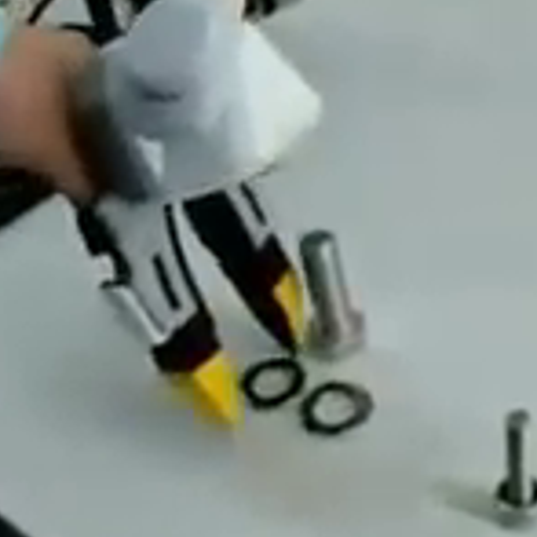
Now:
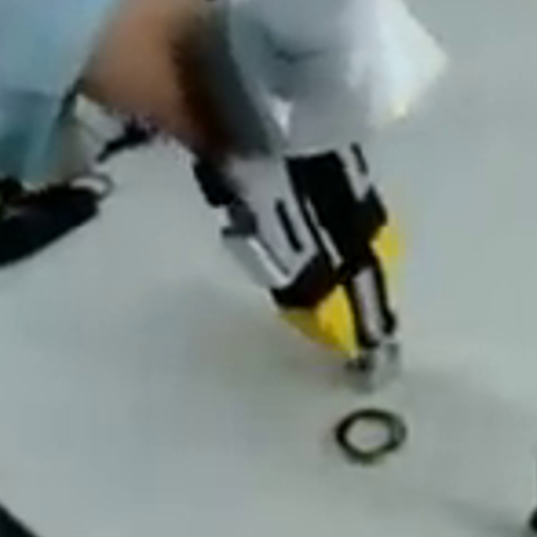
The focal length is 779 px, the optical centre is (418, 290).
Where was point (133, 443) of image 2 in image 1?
[99, 422]
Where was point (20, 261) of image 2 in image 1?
out of view
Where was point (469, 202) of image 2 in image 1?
[433, 174]
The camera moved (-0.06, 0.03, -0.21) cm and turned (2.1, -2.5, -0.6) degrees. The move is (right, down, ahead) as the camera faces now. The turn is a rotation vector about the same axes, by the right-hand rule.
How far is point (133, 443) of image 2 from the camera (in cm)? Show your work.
Same point in image 1: (99, 422)
Lens distortion: too large to triangulate
Depth by eye: about 39.1 cm
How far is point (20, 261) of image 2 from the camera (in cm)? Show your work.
Same point in image 1: out of view, so can't triangulate
Depth by eye: about 57.2 cm
